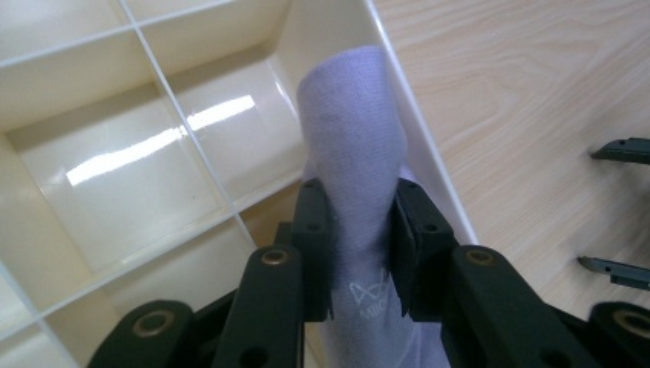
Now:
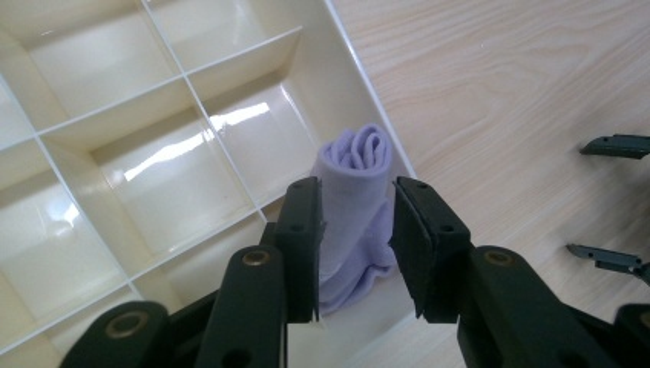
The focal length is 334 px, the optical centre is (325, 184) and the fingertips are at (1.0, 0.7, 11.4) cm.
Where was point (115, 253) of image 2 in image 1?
[22, 282]
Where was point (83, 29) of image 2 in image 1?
out of view
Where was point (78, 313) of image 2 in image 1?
out of view
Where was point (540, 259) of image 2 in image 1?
[551, 273]
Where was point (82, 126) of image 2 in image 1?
out of view
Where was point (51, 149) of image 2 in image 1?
out of view
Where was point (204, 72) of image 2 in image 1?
[163, 27]
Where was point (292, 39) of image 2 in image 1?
[281, 1]
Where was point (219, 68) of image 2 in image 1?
[184, 23]
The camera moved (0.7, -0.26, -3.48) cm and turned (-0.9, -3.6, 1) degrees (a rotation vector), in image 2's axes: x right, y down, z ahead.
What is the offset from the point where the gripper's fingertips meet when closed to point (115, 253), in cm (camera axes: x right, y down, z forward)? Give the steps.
Same point in image 1: (22, 282)
Lens distortion: small
Without the rotation = (22, 282) rotated by (0.9, 3.6, -1) degrees = (61, 276)
Parallax in x = 61 - 115 = -54 px
Pixels from centre = 61 - 325 = -264 px
Depth = (focal length * move right - pixels from centre * move ahead) / parallax = (334 * 0.7 - (-264) * (-3.48)) / (-54) = (233.8 - 918.72) / (-54) = -684.92 / (-54) = 12.7 cm
Right of the camera = (x - centre x) * depth / focal length = (115 - 325) * 12.7 / 334 = -8.0 cm
Down from the camera = (y - centre y) * depth / focal length = (253 - 184) * 12.7 / 334 = 2.6 cm
Offset = (right, down, depth) - fingertips = (-8.0, 2.6, 12.7) - (1.0, 0.7, 11.4) = (-9.0, 1.9, 1.3) cm
Would the fingertips close on that exact spot? no
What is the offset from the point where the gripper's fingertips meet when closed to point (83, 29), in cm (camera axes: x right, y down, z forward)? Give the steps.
Same point in image 1: out of view, so can't triangulate
Depth ~ 16.6 cm
Right of the camera ~ -12.2 cm
Down from the camera ~ -7.8 cm
Offset = (right, down, depth) - fingertips = (-12.2, -7.8, 16.6) - (1.0, 0.7, 11.4) = (-13.2, -8.5, 5.2) cm
Would the fingertips close on that exact spot? no
